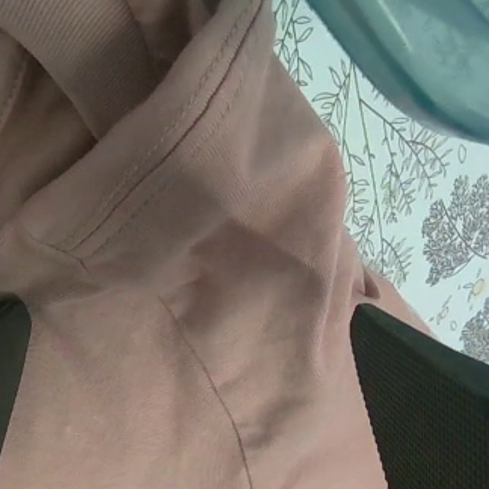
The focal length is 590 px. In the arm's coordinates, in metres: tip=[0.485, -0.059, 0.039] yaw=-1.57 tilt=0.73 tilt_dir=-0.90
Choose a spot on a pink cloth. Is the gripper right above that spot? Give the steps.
Pink cloth: at (74, 132)
Where the gripper would land: (163, 299)
Error right in the image ≈ -0.019 m
Error up in the image ≈ 0.047 m
Image right, in the arm's axes = (cos(yaw), sin(yaw)) = (cos(-1.57), sin(-1.57)) = (0.001, -1.000)
Image up, in the arm's axes = (-sin(yaw), cos(yaw)) = (1.000, 0.001)
Move = error right * image right + error up * image up = -0.019 * (0.001, -1.000) + 0.047 * (1.000, 0.001) = (0.047, 0.019) m
New position = tip + move = (0.485, -0.059) + (0.047, 0.019) = (0.532, -0.040) m
Length of the move = sqrt(0.047^2 + 0.019^2) = 0.051 m
Lined up (within 0.02 m)? 0.051 >= 0.02, so no
